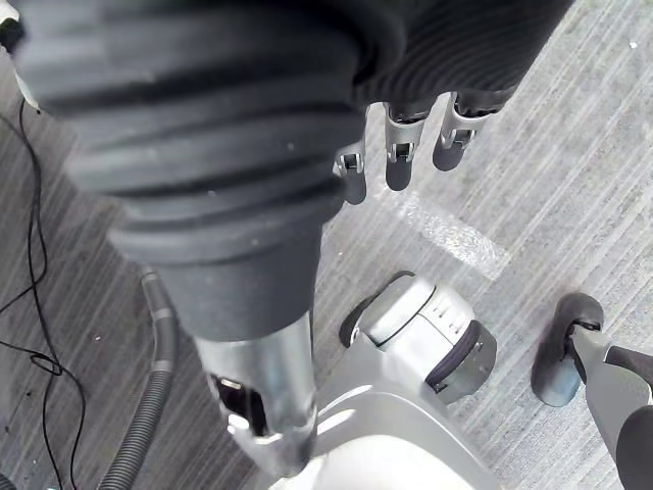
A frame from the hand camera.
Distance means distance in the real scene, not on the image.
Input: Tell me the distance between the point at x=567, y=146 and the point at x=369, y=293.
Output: Approximately 43.2 cm
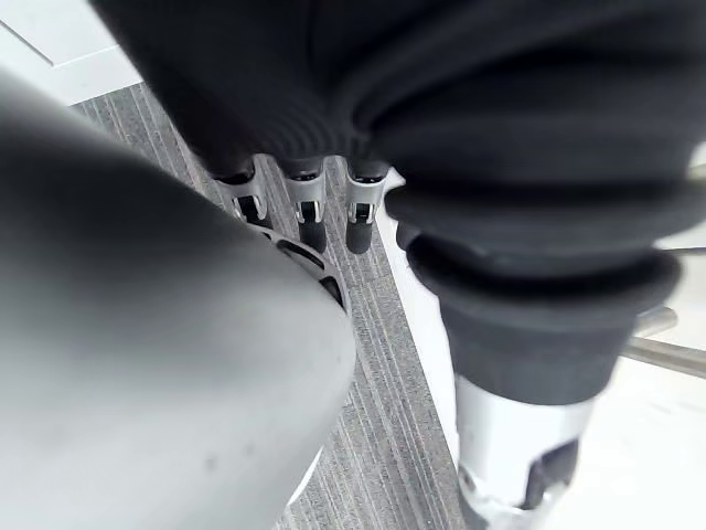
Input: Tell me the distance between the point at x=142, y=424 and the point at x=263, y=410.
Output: Approximately 2.0 cm
